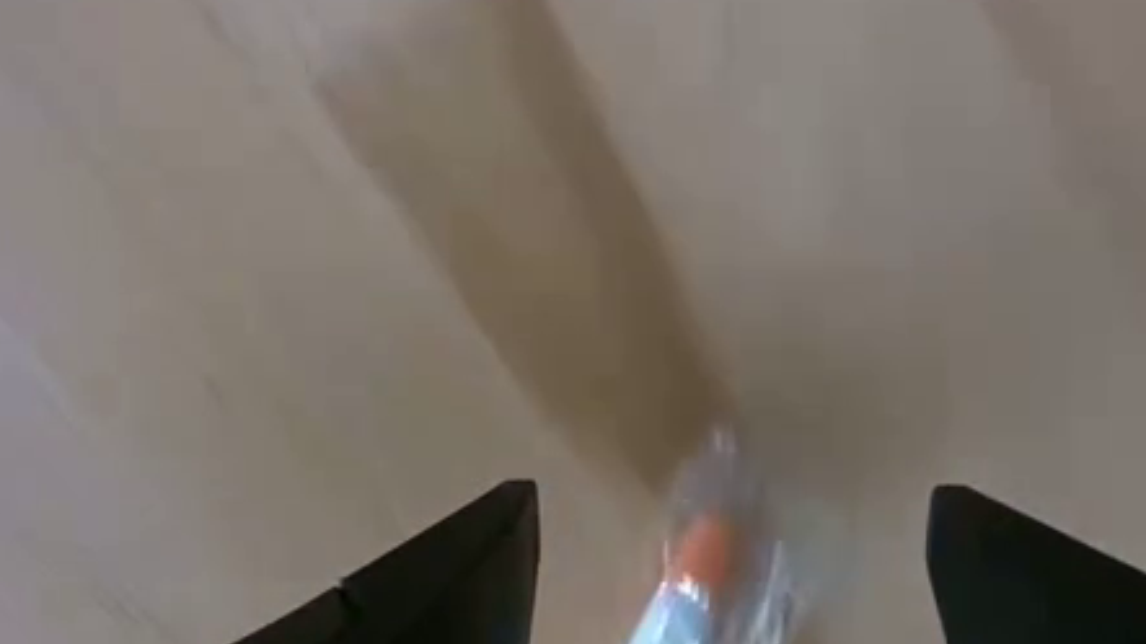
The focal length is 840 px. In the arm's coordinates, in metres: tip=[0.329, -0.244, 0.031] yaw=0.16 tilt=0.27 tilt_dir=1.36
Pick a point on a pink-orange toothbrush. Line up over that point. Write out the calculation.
Pink-orange toothbrush: pixel (697, 598)
Going straight down, the gripper lands at: (719, 509)
Gap right in the picture ~ -0.004 m
Gap up in the picture ~ -0.012 m
Picture right, in the arm's axes = (cos(yaw), sin(yaw)) = (cos(0.16), sin(0.16)) = (0.987, 0.159)
Picture up, in the arm's axes = (-sin(yaw), cos(yaw)) = (-0.159, 0.987)
Move = gap right * picture right + gap up * picture up = -0.004 * (0.987, 0.159) + (-0.012) * (-0.159, 0.987) = (-0.002, -0.012) m
New position = tip + move = (0.329, -0.244) + (-0.002, -0.012) = (0.327, -0.256) m
Length of the move = sqrt((-0.002)**2 + (-0.012)**2) = 0.012 m
Lined up before moving (within 0.02 m)? 0.012 < 0.02, so yes
